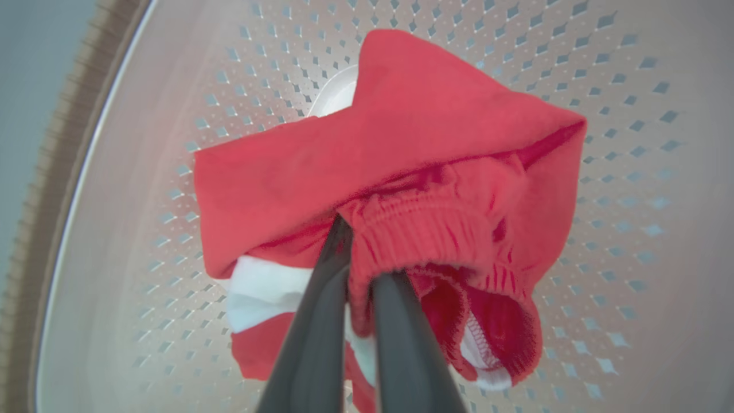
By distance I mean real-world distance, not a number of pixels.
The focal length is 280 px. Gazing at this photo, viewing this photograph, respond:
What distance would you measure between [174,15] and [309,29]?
0.085 metres

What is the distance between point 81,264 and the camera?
113 millimetres

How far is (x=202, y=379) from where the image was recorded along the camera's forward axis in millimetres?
161

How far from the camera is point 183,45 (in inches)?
4.85

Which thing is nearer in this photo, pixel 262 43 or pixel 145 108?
pixel 145 108

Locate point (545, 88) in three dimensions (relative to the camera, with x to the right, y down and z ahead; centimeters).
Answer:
(10.8, -6.7, 16.9)

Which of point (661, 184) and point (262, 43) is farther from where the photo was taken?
point (262, 43)

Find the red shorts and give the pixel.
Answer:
[424, 132]

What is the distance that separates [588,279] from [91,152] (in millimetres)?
225

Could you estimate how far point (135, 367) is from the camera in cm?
13.8

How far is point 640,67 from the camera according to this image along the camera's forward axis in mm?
118

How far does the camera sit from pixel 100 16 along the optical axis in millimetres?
91

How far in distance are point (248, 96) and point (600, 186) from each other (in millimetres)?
200

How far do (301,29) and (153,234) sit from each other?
147mm

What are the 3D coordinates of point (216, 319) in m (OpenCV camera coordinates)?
(-0.100, 0.081, 0.184)

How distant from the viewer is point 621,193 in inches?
5.01

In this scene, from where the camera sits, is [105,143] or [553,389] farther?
[553,389]

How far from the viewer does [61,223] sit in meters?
0.102
